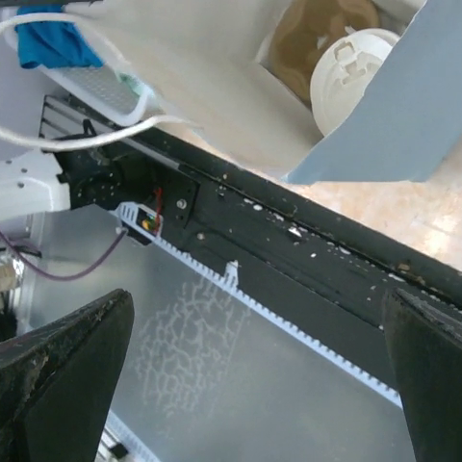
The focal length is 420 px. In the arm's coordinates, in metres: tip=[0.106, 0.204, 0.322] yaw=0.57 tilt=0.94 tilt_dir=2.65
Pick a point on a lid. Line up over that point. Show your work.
Lid: at (346, 67)
Going straight down, the gripper lands at: (437, 233)
Error right in the image ≈ -0.042 m
Error up in the image ≈ 0.130 m
Image right, in the arm's axes = (cos(yaw), sin(yaw)) = (cos(0.57), sin(0.57)) = (0.842, 0.540)
Image up, in the arm's axes = (-sin(yaw), cos(yaw)) = (-0.540, 0.842)
Move = error right · image right + error up · image up = -0.042 · (0.842, 0.540) + 0.130 · (-0.540, 0.842) = (-0.106, 0.087) m
New position = tip + move = (0.106, 0.204) + (-0.106, 0.087) = (0.000, 0.291) m
Length of the move = √((-0.106)² + 0.087²) = 0.137 m
Lined up before the move (within 0.02 m)? 0.137 ≥ 0.02, so no
